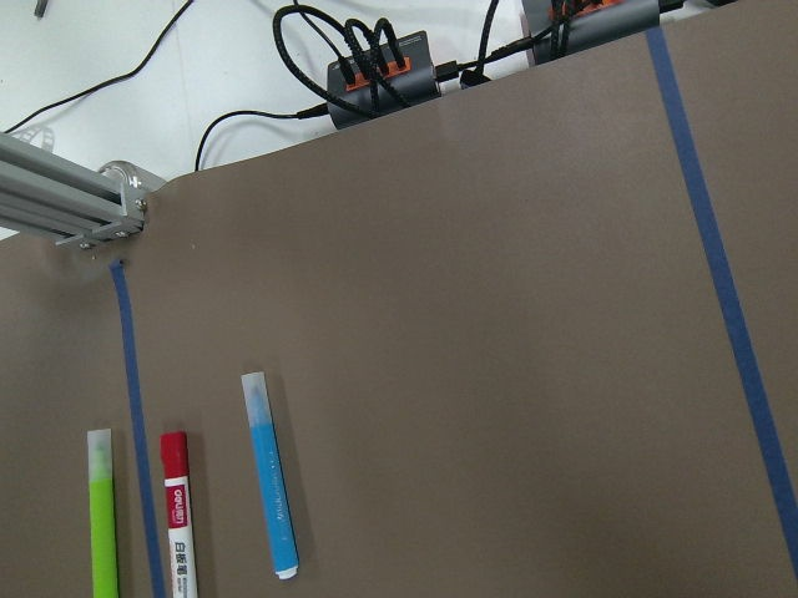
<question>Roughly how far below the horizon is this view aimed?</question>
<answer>About 73 deg</answer>
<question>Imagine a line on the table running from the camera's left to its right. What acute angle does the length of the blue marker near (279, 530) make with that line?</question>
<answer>About 76 deg</answer>
